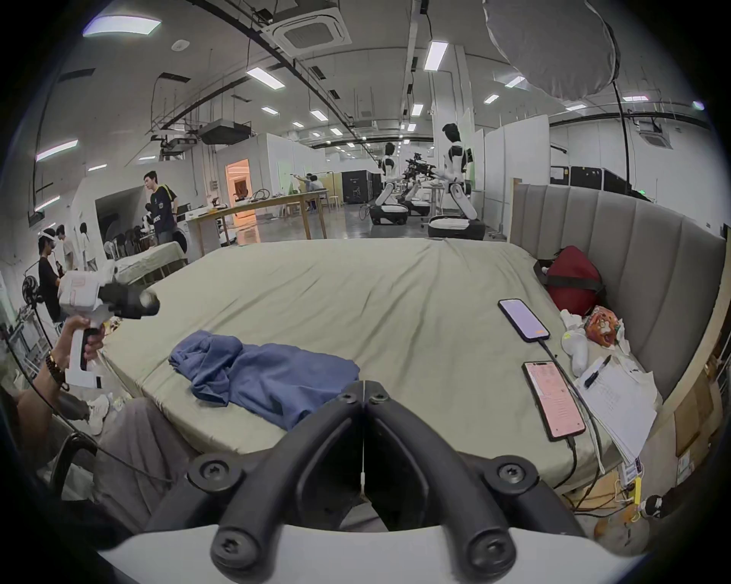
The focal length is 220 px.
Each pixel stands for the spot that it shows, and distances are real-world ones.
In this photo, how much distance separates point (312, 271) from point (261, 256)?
0.443 meters

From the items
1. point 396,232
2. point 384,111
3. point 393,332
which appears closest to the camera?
point 393,332

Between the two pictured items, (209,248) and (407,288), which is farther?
(209,248)

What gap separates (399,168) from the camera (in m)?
3.723

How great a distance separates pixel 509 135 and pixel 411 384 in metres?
3.541

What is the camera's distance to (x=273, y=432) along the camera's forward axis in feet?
0.802

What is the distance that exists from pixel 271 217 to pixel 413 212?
15.835 ft

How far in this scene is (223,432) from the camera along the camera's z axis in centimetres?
23.0

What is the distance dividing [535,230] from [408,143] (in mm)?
8170

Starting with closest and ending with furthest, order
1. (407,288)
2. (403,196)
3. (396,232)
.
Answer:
1. (407,288)
2. (396,232)
3. (403,196)

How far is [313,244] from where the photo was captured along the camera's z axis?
3.815 feet

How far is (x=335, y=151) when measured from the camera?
23.563 feet

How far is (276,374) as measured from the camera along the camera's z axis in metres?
0.321

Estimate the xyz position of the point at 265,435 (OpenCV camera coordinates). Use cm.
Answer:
(-14.1, 20.1, 23.9)

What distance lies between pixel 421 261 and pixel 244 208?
2.062 meters

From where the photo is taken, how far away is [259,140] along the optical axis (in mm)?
5422

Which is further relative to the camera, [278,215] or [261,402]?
[278,215]

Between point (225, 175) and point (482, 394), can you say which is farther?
point (225, 175)

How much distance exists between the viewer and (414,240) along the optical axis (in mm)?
1106

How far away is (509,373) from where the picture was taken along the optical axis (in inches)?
12.20

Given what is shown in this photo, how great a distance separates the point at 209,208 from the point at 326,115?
628.8 centimetres

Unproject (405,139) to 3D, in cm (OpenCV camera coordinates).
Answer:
(151.1, -579.0, 676.7)

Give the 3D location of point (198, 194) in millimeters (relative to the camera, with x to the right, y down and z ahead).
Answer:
(-5989, -3497, 5714)
